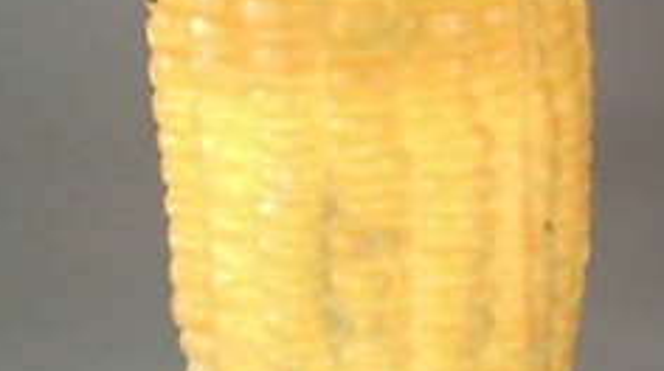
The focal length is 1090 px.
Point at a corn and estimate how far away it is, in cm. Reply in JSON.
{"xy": [369, 40], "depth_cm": 10.7}
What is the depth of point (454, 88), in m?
0.110
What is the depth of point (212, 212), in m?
0.114
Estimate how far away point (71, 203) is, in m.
0.457
